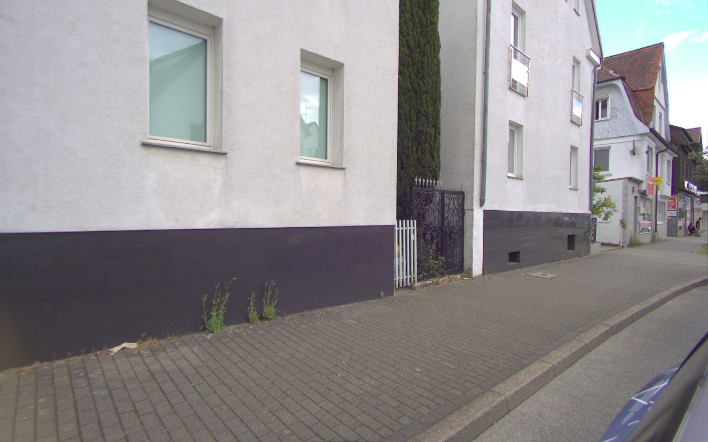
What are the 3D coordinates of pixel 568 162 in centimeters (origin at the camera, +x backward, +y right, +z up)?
(-1202, 719, 172)

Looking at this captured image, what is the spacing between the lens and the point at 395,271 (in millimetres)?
6381

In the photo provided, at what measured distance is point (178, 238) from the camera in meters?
3.86

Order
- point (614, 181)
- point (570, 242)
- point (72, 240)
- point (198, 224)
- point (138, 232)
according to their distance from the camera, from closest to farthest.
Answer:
point (72, 240) → point (138, 232) → point (198, 224) → point (570, 242) → point (614, 181)

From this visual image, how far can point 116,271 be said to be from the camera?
351cm

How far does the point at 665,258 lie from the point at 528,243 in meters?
7.41

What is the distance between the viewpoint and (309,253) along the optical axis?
4994 mm

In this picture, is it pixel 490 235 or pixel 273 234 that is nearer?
pixel 273 234

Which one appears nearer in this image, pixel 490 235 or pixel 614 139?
pixel 490 235

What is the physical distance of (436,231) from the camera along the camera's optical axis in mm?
7538

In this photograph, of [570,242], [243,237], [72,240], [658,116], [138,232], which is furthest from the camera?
[658,116]

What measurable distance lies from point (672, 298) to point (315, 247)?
7.06m

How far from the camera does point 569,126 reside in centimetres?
1205

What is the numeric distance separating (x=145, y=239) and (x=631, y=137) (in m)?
24.9

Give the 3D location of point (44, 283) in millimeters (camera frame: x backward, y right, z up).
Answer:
(-3159, -2630, -552)

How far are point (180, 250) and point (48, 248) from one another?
1094 millimetres

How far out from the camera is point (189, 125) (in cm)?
424

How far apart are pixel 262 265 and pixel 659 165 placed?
2837 centimetres

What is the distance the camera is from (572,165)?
12.3 metres

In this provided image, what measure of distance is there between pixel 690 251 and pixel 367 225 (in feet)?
60.1

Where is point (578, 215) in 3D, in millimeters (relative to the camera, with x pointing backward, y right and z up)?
(-12739, 7979, 42)

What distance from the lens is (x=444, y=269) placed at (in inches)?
296

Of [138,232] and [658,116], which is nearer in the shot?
[138,232]
